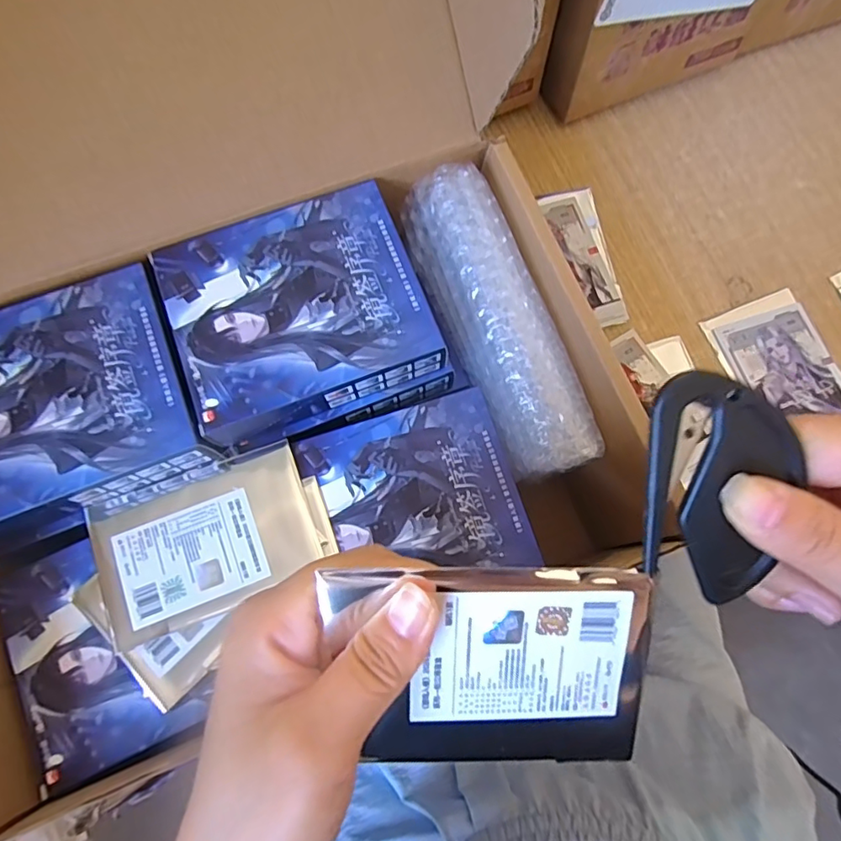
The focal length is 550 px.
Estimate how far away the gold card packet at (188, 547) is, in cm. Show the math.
Opposite edges: (98, 572), (310, 511)
Physical size parallel to the image plane ~ 10.6 cm
Size in pixels = sqrt((310 - 98)**2 + (572 - 511)**2) = 221 px
Depth = focal length * physical size / size in pixels = 550 * 10.6 / 221 = 26.4 cm
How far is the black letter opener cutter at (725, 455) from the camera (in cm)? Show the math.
Opposite edges: (718, 374), (718, 606)
Physical size parallel to the image plane ~ 6.5 cm
Size in pixels = 606 - 374 = 232 px
Depth = focal length * physical size / size in pixels = 550 * 6.5 / 232 = 15.4 cm
